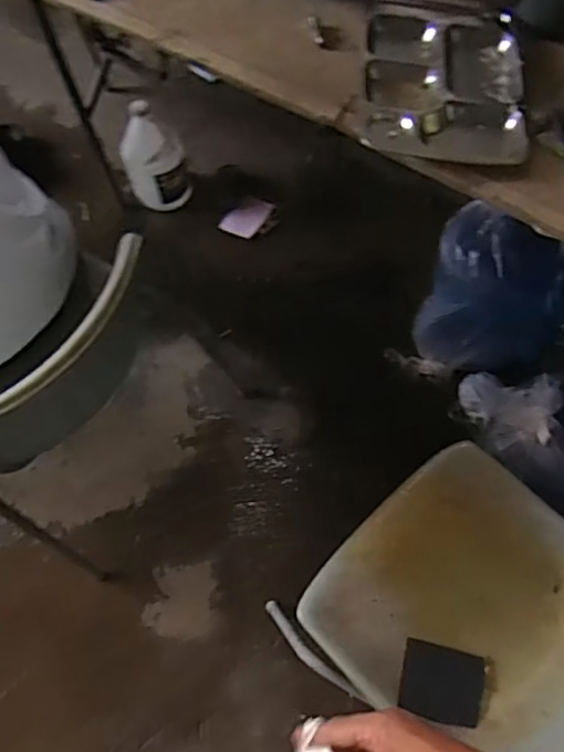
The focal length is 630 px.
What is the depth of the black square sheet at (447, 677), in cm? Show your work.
Endpoints: (400, 674), (486, 694)
True size ≈ 15.0 cm
Apparent size = √((486 − 400)² + (694 − 674)²) = 88 px
Depth = focal length × true size ÷ apparent size = 630 × 15.0 ÷ 88 = 107.4 cm
